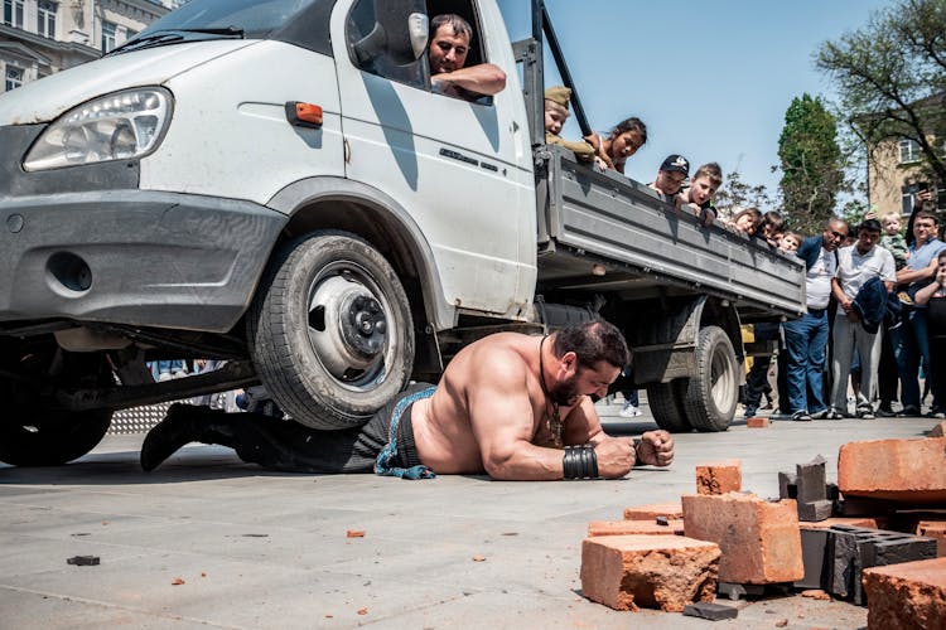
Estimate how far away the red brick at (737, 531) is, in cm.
239.5
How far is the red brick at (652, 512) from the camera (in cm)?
298.6
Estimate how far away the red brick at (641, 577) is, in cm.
228.1
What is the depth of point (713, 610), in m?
2.189
